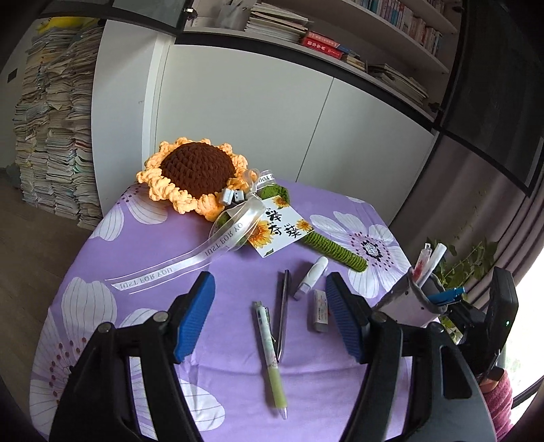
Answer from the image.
Where along the depth axis is the surface at [147, 198], counting from the camera? Answer in centimeters. No need to be exact.
=> 31
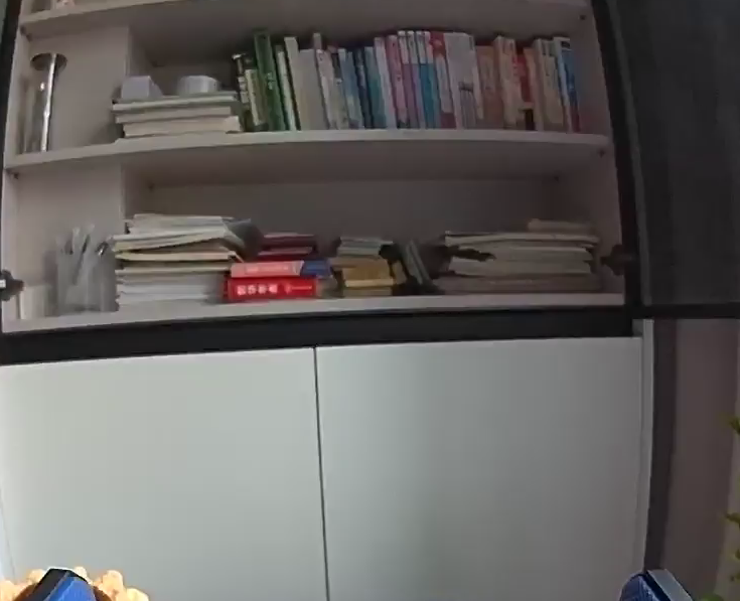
Where along the depth axis is the surface at [47, 64], counting from the camera? Answer in centimeters. No need to be exact.
=> 91
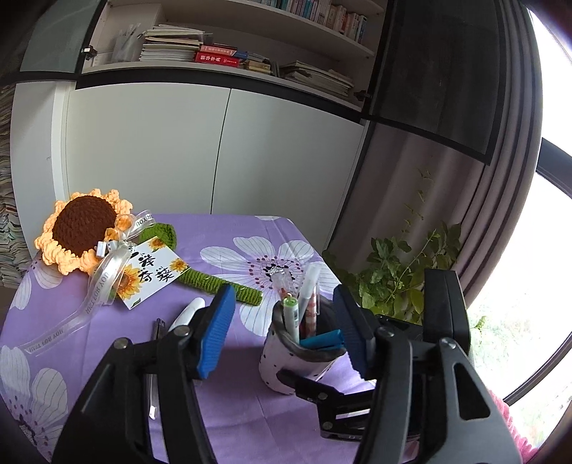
Where along the depth axis is the surface at [257, 188], counting from the camera? Answer in centimeters. No need to be exact.
=> 72
